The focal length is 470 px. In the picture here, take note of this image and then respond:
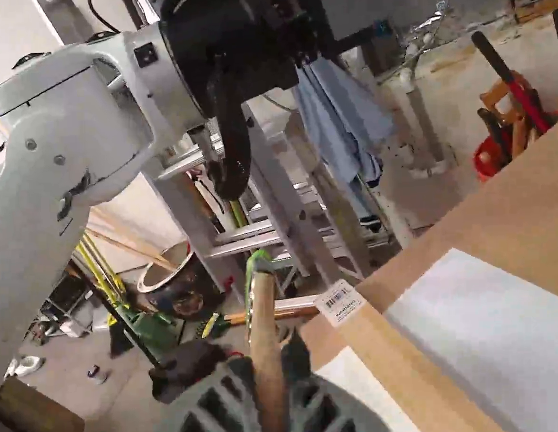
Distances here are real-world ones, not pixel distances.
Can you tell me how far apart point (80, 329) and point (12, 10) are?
1993 millimetres

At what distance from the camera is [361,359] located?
0.361 metres

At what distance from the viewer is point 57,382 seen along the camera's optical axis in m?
2.617

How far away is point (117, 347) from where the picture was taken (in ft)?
8.039

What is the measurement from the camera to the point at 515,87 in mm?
1148

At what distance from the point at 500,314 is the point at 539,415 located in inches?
3.52

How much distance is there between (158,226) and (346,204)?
121.6 centimetres

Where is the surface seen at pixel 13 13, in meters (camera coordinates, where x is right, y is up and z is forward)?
(-1.069, 0.833, 1.760)

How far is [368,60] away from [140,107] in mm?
1345

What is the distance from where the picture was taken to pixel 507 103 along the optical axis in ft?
4.119

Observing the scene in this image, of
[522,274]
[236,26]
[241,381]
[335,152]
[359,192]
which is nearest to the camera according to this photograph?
[241,381]

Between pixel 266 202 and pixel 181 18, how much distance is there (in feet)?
3.284

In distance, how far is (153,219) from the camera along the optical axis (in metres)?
2.410

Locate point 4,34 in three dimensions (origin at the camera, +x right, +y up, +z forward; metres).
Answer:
(-1.157, 0.783, 1.843)

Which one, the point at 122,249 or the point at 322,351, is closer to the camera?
the point at 322,351

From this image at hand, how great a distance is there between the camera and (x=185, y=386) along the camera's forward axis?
177.7cm

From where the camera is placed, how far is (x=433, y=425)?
0.284 m

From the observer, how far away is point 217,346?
74.87 inches

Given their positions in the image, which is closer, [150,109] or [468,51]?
[150,109]

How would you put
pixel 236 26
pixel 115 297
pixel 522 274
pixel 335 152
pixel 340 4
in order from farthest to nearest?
pixel 115 297
pixel 335 152
pixel 522 274
pixel 236 26
pixel 340 4

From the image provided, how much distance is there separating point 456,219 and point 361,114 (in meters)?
0.846

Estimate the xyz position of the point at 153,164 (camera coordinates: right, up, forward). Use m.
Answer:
(-0.402, 0.173, 1.474)

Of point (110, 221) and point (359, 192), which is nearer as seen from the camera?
point (359, 192)
